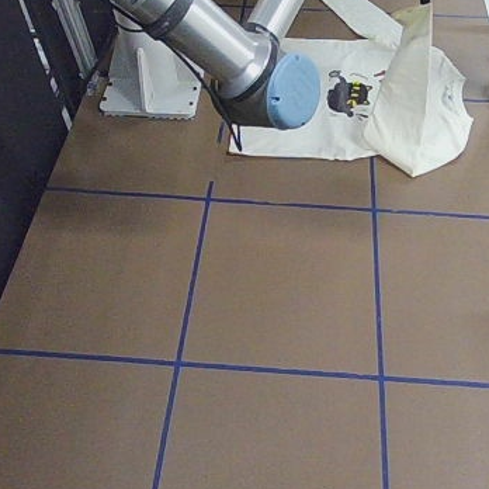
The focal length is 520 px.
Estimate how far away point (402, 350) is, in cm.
103.9
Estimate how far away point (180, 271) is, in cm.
114.0
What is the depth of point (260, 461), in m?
0.919
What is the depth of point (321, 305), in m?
1.092
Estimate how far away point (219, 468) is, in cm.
91.3
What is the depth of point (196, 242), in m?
1.184
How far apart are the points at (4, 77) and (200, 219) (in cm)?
52.2
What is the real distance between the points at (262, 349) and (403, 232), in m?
0.428
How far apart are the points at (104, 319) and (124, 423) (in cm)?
21.8
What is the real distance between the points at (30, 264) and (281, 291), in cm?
56.0
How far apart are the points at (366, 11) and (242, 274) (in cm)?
104.0
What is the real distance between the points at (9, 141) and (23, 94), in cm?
12.1
